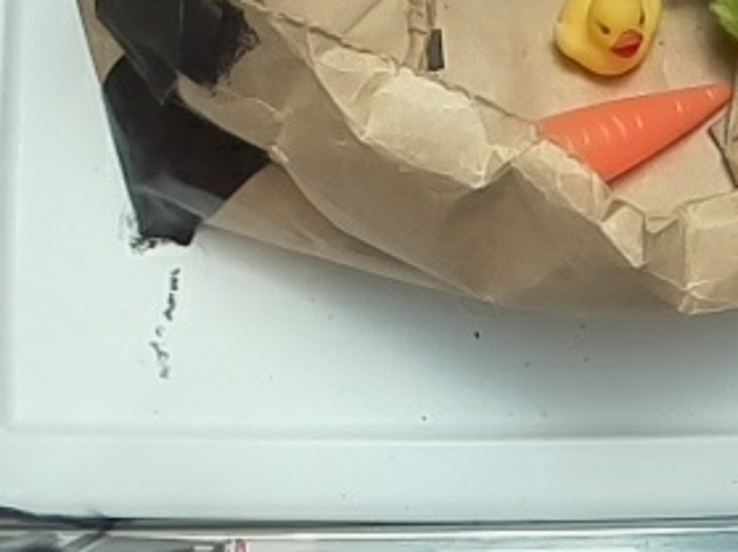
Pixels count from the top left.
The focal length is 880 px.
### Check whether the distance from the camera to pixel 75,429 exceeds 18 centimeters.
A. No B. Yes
B

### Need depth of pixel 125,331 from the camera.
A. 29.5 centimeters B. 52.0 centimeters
A

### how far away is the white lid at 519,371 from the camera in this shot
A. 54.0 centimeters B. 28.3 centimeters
B

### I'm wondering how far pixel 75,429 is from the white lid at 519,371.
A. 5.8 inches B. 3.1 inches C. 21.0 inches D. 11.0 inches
A

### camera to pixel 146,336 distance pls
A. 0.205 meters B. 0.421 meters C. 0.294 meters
C

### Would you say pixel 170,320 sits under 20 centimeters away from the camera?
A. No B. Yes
A

